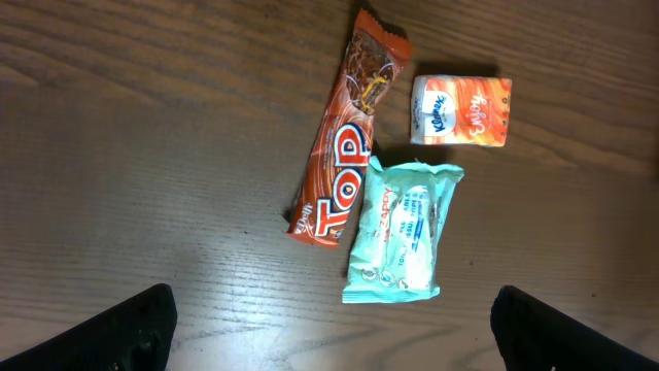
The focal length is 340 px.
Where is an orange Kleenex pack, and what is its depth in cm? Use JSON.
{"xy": [460, 104], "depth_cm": 24.6}
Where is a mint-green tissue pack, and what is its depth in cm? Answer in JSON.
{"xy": [408, 190], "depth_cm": 25.5}
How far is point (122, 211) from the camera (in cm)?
24.9
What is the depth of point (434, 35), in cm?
26.1
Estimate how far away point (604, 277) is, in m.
0.36
